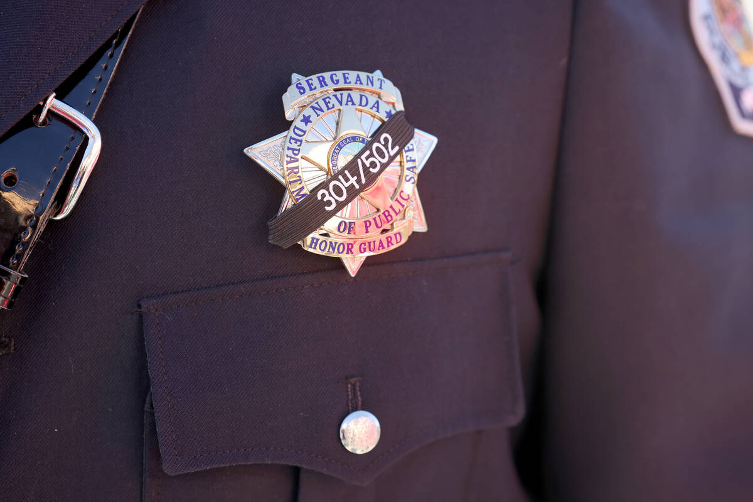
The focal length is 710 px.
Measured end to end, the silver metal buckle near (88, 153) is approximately 4.2 centimetres.
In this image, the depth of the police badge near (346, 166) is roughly 25.8 centimetres.
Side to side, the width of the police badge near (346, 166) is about 7.6 centimetres.
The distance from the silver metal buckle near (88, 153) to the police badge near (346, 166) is 8.9 centimetres.
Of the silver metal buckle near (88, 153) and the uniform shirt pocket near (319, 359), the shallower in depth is the silver metal buckle.
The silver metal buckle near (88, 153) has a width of 2.3 centimetres.
